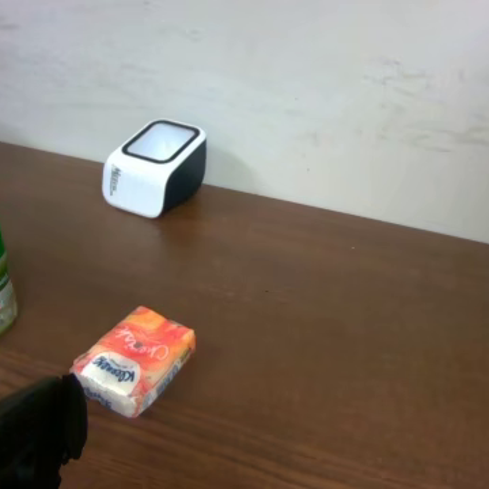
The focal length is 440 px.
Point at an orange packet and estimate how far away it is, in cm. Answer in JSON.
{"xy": [127, 368], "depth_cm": 29.2}
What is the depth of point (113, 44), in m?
0.60
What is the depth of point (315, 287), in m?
0.46
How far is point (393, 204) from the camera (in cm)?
62.0
